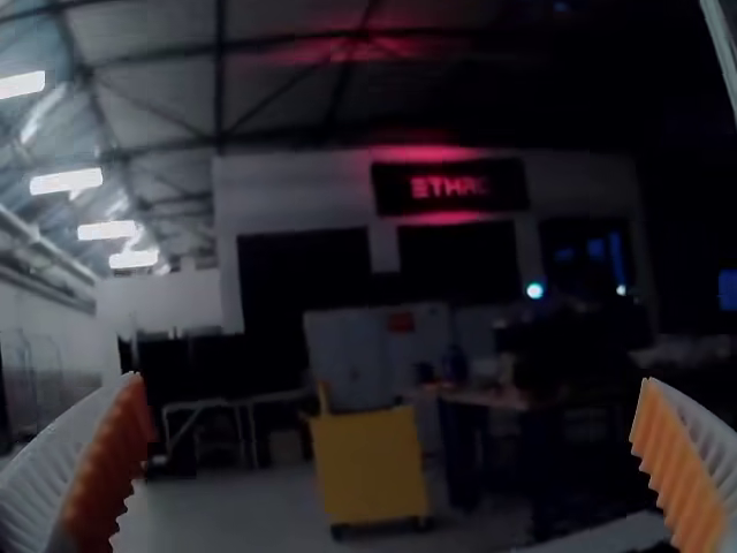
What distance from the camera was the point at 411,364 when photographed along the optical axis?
613.8 cm

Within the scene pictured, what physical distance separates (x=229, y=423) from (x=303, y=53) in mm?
3926

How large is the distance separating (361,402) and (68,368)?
4091mm

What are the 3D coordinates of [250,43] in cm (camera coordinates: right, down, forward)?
(-120.2, -200.5, 474.1)

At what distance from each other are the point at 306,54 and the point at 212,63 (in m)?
0.83

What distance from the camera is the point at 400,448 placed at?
13.641 ft

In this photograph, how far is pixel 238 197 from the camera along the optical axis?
22.763 feet

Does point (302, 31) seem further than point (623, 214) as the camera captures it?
No

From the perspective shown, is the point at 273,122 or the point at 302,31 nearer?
the point at 302,31

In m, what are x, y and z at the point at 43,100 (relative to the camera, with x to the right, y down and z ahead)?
(-3.337, -1.764, 4.839)

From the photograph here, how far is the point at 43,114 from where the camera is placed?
16.612ft

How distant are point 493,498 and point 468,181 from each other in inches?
143.20

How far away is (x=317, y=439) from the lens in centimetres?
412.4

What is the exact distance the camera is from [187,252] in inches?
298.34

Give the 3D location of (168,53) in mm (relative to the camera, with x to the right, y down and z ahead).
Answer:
(-1896, -1945, 4632)

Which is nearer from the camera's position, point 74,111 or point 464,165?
point 74,111

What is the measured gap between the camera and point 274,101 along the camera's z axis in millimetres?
5847

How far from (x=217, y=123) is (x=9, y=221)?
3.19 metres

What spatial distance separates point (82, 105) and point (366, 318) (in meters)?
3.58

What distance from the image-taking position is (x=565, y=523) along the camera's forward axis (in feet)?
12.19

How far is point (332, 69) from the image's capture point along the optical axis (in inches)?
210.84
